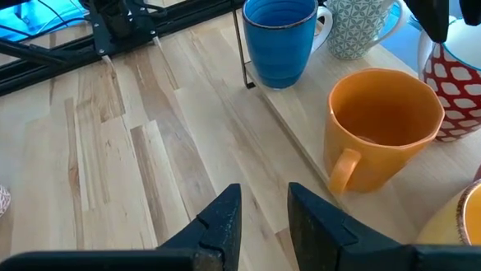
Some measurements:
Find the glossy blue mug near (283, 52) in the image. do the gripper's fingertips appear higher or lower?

Lower.

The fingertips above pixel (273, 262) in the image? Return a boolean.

True.

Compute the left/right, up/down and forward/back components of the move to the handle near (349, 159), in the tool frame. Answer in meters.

0.075 meters right, 0.026 meters down and 0.097 meters forward.

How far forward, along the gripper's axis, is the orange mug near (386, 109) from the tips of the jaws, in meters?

0.163 meters.

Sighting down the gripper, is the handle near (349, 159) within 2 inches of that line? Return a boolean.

False

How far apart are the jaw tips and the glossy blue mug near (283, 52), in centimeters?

24.2 centimeters.

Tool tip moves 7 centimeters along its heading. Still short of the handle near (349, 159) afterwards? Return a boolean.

True

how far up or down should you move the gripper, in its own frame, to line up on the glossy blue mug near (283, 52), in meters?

0.051 meters up.

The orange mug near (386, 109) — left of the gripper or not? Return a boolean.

False

